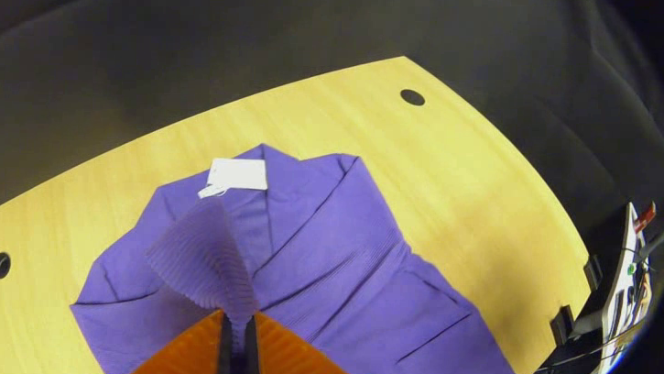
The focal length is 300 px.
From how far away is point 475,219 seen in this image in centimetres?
45.3

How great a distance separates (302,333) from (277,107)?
0.416 meters

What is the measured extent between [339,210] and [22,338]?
21.13 inches

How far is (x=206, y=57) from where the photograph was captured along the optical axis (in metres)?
0.343

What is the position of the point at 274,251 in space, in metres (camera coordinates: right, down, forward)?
(-0.070, 0.093, 0.357)

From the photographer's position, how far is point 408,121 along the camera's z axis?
554 mm

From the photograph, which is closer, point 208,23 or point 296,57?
point 208,23

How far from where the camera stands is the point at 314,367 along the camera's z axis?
8.7 centimetres

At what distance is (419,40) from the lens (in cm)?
63.2

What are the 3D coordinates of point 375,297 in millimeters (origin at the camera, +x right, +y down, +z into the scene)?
(63, 153, 345)

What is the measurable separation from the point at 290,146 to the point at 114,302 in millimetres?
374

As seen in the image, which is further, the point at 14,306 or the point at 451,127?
the point at 451,127

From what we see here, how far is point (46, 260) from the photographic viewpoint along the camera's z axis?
0.886 ft

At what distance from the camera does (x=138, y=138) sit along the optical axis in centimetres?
41.6

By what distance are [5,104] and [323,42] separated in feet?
1.645

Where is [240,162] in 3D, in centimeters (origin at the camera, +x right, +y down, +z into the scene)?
(-13.3, -4.2, 41.5)

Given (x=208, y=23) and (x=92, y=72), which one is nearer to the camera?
(x=92, y=72)

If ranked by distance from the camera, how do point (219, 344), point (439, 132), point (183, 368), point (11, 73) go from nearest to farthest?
point (183, 368)
point (219, 344)
point (11, 73)
point (439, 132)

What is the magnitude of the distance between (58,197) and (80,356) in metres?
0.304

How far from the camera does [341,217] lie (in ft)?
1.314

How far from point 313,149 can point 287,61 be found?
0.183 m

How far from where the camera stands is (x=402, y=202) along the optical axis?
1.453 feet

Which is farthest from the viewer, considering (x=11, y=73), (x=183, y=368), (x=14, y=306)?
(x=14, y=306)
